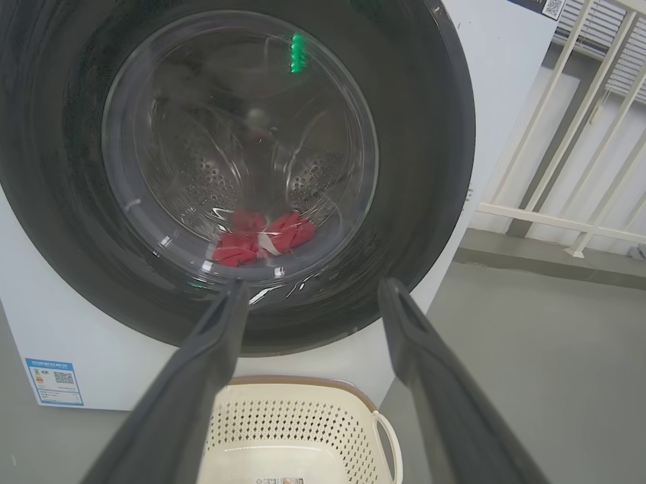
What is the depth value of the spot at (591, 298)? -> The depth is 139.0cm.
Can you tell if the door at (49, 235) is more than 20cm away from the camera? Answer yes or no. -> yes
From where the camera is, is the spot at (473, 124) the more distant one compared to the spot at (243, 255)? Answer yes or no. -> no
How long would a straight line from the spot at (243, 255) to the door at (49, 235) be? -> Around 22.7cm.
